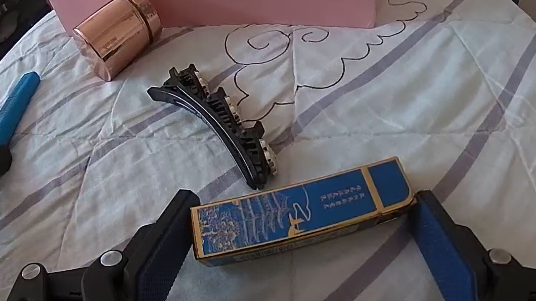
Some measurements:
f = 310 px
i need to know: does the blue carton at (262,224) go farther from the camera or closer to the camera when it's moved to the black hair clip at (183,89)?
Farther
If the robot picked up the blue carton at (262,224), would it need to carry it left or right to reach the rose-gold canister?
Left
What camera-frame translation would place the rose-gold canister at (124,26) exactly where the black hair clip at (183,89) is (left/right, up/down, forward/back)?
Right: 5.3 cm, down: 4.4 cm and back: 1.9 cm
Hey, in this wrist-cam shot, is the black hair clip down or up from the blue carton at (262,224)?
Up
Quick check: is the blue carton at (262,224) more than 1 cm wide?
Yes
